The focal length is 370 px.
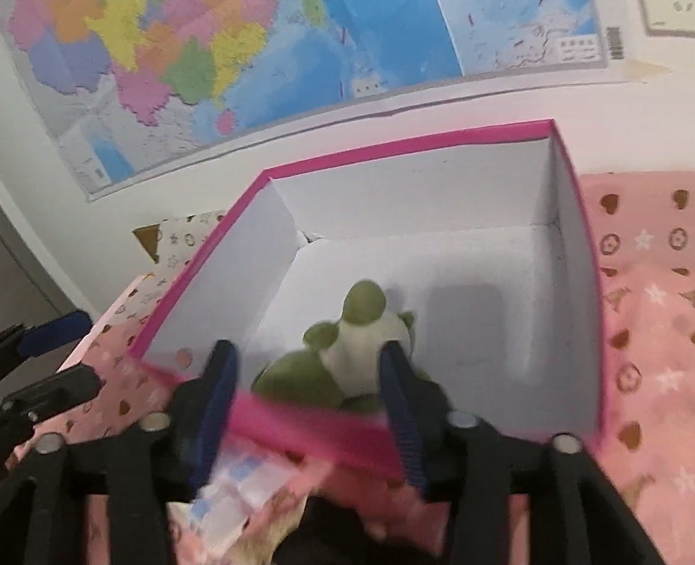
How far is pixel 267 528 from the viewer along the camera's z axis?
19.3cm

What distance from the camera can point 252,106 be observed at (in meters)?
0.365

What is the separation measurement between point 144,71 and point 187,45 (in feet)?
0.312

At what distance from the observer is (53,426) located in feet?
1.130

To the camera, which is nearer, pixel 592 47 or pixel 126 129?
pixel 592 47

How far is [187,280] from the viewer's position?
11.43 inches

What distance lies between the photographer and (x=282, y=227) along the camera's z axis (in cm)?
40.1

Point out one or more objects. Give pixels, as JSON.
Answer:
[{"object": "pink patterned blanket", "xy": [694, 361]}]

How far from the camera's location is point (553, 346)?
0.231 m

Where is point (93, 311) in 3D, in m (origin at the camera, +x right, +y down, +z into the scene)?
(-1.049, 0.139, 1.279)

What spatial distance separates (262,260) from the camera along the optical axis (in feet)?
1.229

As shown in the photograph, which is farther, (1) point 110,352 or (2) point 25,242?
(2) point 25,242

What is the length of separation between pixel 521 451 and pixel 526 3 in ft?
0.981

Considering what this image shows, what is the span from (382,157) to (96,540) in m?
0.444

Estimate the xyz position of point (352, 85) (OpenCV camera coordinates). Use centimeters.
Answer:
(0.8, -18.3, 31.1)

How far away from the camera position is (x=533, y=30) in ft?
0.704

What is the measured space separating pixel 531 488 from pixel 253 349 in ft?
1.017

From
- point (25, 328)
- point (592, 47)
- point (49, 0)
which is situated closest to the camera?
point (25, 328)
